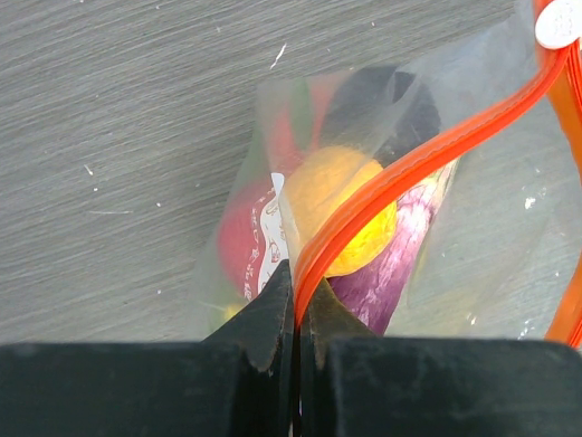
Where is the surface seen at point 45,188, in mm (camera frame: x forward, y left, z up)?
(375, 209, 26)

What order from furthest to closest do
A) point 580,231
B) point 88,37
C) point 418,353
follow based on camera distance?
1. point 88,37
2. point 580,231
3. point 418,353

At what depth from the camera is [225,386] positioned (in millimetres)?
37

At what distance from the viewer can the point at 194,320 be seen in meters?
0.367

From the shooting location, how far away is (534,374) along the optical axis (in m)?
0.032

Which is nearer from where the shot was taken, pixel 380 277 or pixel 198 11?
pixel 380 277

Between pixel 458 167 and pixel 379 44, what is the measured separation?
0.399 ft

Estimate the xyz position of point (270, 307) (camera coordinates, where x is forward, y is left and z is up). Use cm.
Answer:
(10.2, 0.5, -2.1)

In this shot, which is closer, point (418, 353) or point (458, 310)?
point (418, 353)

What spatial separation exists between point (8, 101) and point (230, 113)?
0.192 metres

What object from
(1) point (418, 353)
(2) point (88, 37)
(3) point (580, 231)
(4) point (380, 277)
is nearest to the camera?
(1) point (418, 353)

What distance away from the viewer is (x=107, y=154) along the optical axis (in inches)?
14.67

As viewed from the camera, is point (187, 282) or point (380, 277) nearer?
point (380, 277)

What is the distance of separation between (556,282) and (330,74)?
25.4 centimetres

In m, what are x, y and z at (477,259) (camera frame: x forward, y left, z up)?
(0.356, -0.154, -0.034)

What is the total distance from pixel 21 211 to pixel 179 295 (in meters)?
0.153

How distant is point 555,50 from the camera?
131 millimetres

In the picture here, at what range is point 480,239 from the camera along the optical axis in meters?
0.356

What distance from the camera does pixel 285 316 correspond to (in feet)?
0.316

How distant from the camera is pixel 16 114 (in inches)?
14.85

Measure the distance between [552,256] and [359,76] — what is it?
0.715 ft

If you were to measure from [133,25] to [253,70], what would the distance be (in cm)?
11.0

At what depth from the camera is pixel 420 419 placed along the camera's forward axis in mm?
31
